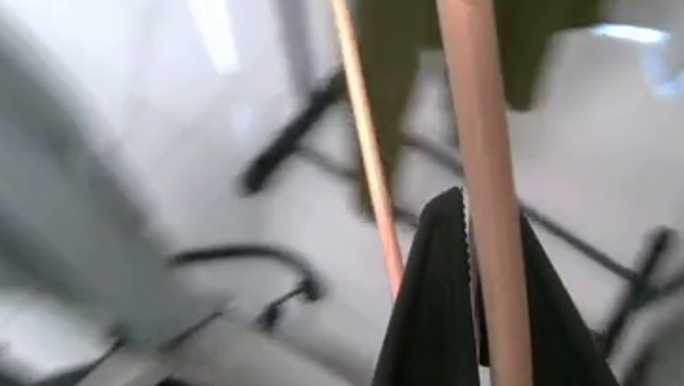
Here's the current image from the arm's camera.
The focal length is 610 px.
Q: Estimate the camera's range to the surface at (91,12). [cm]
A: 137.4 cm
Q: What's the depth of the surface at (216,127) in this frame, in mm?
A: 1258 mm
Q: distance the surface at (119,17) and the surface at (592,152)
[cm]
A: 102.1 cm
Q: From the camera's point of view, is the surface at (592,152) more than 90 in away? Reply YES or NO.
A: NO
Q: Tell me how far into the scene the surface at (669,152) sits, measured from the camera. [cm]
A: 118.8 cm
